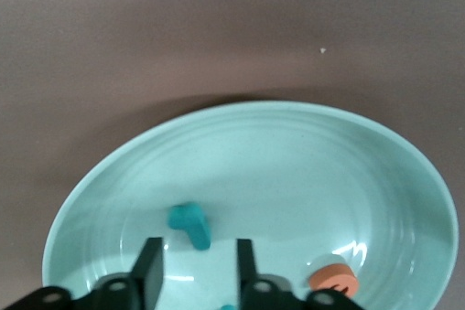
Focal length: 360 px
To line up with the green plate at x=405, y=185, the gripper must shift right.
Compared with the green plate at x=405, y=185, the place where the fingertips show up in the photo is lower.
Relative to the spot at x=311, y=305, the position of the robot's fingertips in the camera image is higher.
